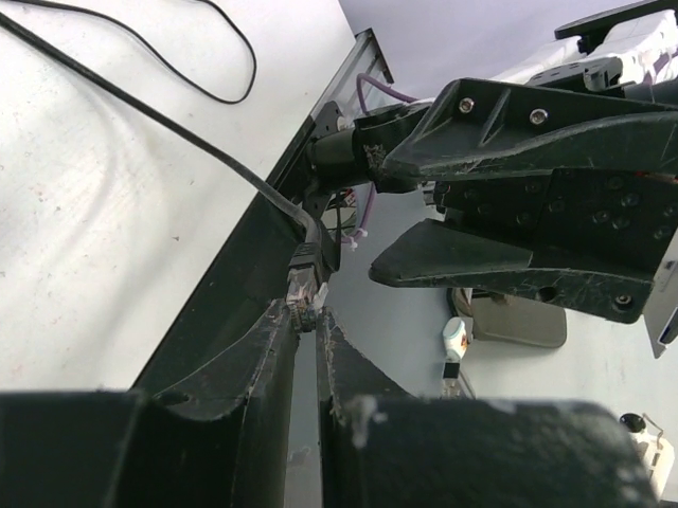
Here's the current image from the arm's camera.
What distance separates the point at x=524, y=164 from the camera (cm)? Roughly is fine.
about 17 centimetres
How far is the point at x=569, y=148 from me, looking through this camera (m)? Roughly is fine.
about 0.17 metres
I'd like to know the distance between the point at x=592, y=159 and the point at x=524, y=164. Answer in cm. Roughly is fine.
about 3 centimetres
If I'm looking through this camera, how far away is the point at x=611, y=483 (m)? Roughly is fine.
about 0.03 metres
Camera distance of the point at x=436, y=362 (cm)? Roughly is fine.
about 79 centimetres
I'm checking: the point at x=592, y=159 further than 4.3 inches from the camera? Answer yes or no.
yes
